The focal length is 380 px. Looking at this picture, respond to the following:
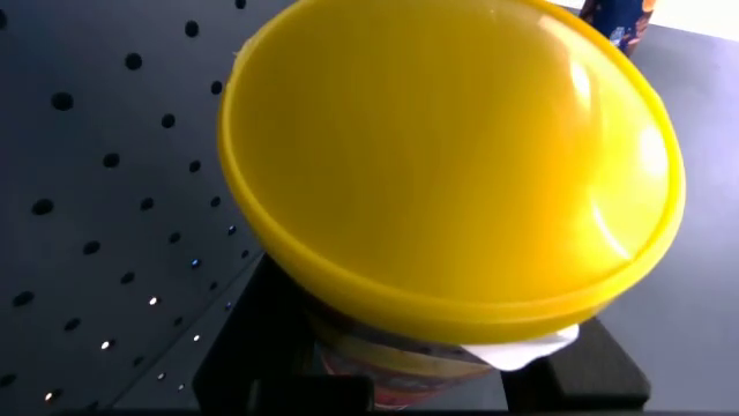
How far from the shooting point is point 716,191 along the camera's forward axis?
0.303 metres

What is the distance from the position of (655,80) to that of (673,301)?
0.914 feet

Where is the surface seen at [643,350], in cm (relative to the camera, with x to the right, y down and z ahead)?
(16.8, 8.5, 23.1)

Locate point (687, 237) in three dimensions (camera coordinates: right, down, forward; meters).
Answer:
(0.235, 0.018, 0.278)

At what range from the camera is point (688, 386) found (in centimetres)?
21.6

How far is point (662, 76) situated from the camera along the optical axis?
0.409 metres

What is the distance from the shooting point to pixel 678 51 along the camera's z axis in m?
0.440

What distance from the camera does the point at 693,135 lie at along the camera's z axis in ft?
1.136

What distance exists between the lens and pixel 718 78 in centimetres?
40.1

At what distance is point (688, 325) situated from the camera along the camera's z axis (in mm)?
238

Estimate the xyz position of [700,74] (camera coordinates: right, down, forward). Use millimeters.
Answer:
(358, -150, 408)

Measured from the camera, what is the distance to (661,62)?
0.428 meters

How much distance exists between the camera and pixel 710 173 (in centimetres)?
31.5
